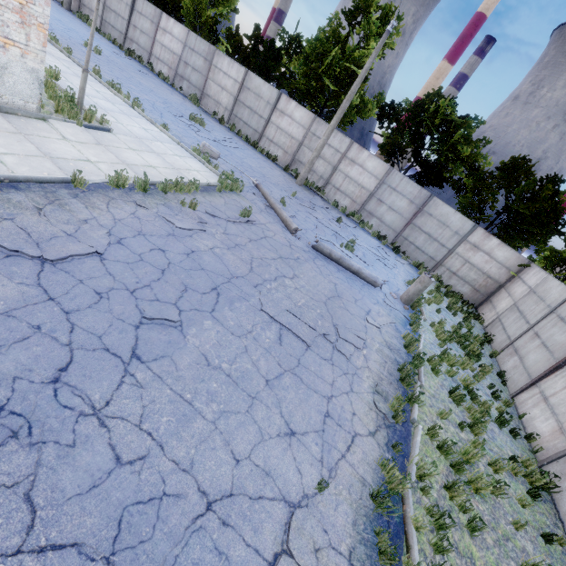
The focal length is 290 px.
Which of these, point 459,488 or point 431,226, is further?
point 431,226

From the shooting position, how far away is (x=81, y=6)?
78.3 ft

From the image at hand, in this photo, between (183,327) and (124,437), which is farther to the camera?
(183,327)

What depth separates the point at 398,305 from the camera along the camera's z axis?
11.2 metres

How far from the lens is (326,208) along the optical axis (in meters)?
17.3

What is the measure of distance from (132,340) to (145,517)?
2.22m

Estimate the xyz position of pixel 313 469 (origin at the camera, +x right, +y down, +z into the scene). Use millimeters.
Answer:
(449, 2716, 4257)

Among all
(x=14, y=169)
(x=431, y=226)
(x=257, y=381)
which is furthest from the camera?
(x=431, y=226)

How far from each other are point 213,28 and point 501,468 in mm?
30931

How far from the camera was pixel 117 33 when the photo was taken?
2305 cm

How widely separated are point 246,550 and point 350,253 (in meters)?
11.3

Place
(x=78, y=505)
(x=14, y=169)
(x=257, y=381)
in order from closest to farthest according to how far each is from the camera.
(x=78, y=505)
(x=257, y=381)
(x=14, y=169)

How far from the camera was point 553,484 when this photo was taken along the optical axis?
6.80 m

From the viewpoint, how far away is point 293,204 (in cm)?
1439

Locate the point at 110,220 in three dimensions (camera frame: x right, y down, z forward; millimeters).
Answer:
(-3667, -1336, 6138)

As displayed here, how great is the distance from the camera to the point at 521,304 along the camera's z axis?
13.5 meters

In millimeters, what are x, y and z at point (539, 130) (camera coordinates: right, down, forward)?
(55213, -32968, 63065)

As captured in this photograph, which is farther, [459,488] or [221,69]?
[221,69]

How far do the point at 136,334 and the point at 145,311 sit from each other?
0.50 m

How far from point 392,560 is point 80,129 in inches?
466

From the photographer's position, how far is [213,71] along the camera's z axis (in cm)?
2031

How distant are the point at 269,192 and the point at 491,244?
41.8 feet

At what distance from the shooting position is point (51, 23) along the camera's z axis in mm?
17083
